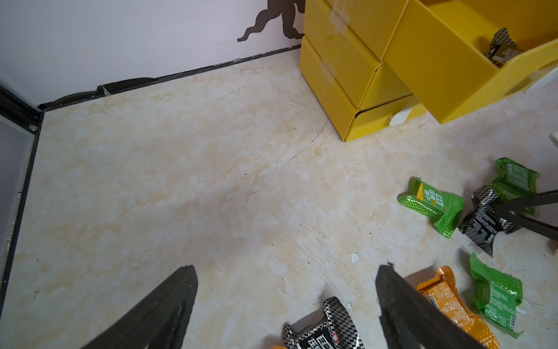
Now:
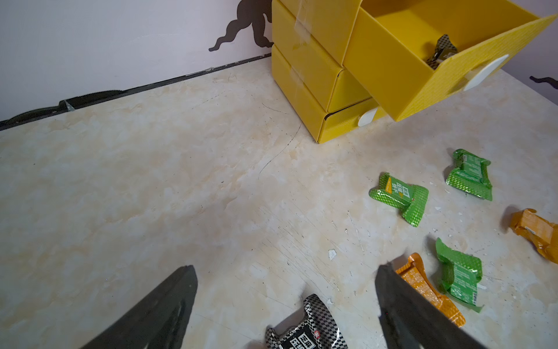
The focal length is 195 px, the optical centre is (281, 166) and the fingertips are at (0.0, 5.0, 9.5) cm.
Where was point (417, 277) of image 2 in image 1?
[447, 292]
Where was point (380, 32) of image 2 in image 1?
[434, 23]
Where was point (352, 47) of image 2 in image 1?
[396, 39]
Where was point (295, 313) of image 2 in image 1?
[313, 314]
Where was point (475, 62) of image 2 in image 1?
[545, 61]
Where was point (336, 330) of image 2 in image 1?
[356, 337]
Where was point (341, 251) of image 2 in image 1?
[364, 255]
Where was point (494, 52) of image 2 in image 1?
out of view
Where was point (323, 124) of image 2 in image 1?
[352, 122]
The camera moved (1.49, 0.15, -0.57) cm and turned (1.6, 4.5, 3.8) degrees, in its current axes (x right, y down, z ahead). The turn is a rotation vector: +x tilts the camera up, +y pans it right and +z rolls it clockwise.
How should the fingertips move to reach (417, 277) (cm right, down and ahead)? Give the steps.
In image 1: (447, 292)
Lens distortion: small
With the camera's turn undone = (447, 292) rotated by (-1.6, -4.5, -3.8) degrees = (432, 281)
Disparity in x = 432 − 417 = 15 px
Pixels from centre = 432 − 281 = 151 px
Depth = (focal length × move right − pixels from centre × move ahead) / disparity = (195 × 1.49 − 151 × (-0.57)) / 15 = (290.55 − (-86.07)) / 15 = 376.62 / 15 = 25.1 cm
Right of the camera ≈ 17.5 cm
Down from the camera ≈ 13.3 cm
From the fingertips = (right, down, depth) − fingertips = (17.5, 13.3, 25.1) − (0.0, 5.0, 9.5) = (17.5, 8.3, 15.6) cm
Between the fingers? no
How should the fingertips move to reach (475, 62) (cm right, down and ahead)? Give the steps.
In image 1: (545, 61)
Lens distortion: small, but non-square pixels can throw off triangulation
Estimated depth ≈ 18.1 cm
Right of the camera ≈ 18.1 cm
Down from the camera ≈ -9.0 cm
From the fingertips = (right, down, depth) − fingertips = (18.1, -9.0, 18.1) − (0.0, 5.0, 9.5) = (18.1, -14.0, 8.6) cm
Between the fingers? no
